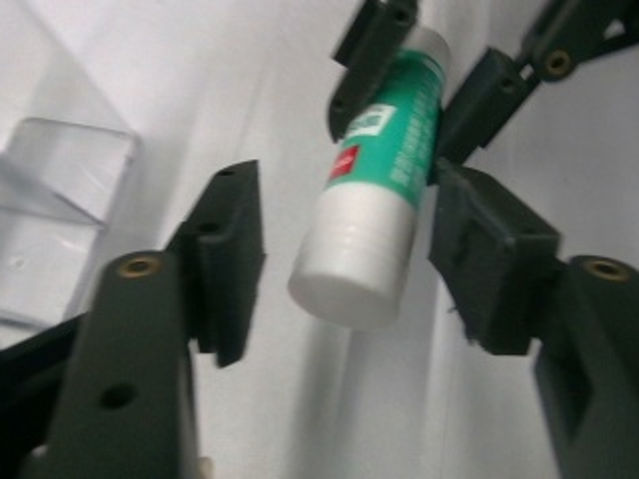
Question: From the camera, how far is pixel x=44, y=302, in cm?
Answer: 15.8cm

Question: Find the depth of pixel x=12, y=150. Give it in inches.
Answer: 7.1in

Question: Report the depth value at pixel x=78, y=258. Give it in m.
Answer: 0.162m

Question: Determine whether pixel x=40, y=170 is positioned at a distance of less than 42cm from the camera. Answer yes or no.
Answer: Yes

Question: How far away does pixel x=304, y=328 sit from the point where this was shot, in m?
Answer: 0.148m

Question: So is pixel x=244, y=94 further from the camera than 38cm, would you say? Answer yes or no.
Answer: No

